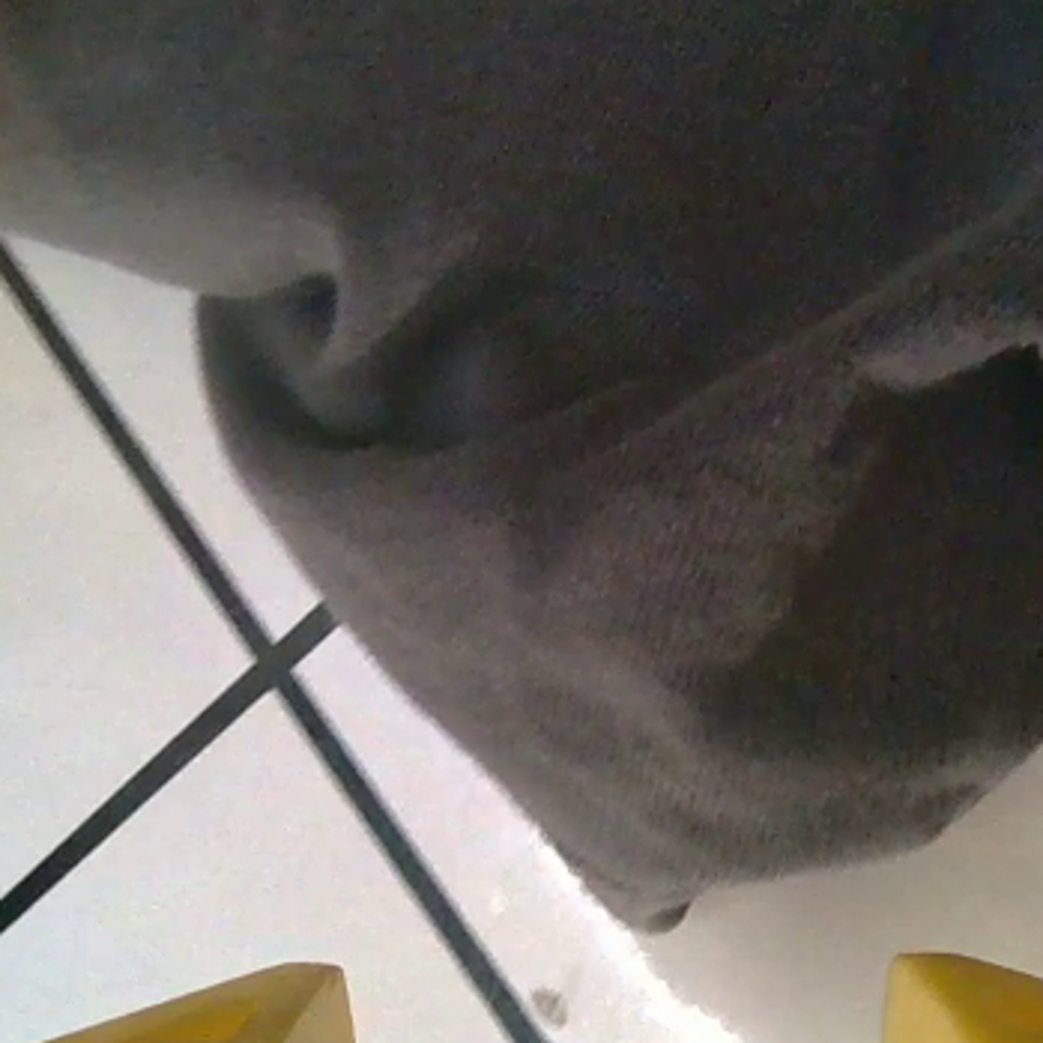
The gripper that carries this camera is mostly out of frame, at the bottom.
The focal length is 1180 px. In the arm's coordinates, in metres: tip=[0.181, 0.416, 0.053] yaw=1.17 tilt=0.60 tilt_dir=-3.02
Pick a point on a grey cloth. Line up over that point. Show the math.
Grey cloth: at (733, 267)
Where the gripper would land: (734, 909)
Offset right in the image ≈ 0.007 m
Offset up in the image ≈ 0.065 m
Image right, in the arm's axes = (cos(yaw), sin(yaw)) = (cos(1.17), sin(1.17)) = (0.390, 0.921)
Image up, in the arm's axes = (-sin(yaw), cos(yaw)) = (-0.921, 0.390)
Move = offset right × image right + offset up × image up = 0.007 × (0.390, 0.921) + 0.065 × (-0.921, 0.390) = (-0.057, 0.032) m
Target = tip + move = (0.181, 0.416) + (-0.057, 0.032) = (0.124, 0.448) m
Distance to move = √((-0.057)² + 0.032²) = 0.065 m
Lined up already (within 0.02 m)? 0.065 ≥ 0.02, so no
